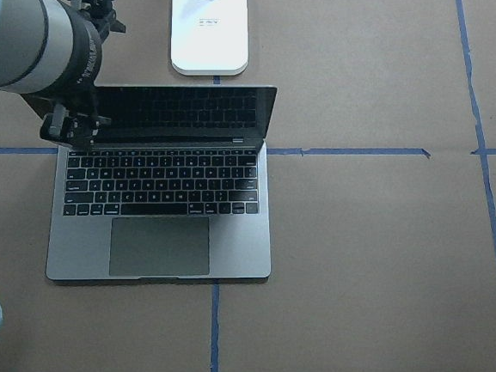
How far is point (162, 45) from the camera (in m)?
0.956
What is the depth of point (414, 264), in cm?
83.9
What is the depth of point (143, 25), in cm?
97.4
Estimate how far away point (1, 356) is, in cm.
79.0
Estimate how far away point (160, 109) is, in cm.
89.3
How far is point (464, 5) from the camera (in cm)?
99.5
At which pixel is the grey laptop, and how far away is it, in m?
(151, 180), 0.867 m
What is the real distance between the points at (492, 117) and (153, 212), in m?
0.538
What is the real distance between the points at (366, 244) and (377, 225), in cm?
3.3
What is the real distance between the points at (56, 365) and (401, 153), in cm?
57.6
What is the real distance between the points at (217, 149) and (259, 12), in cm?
26.3
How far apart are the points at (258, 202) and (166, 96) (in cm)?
21.1
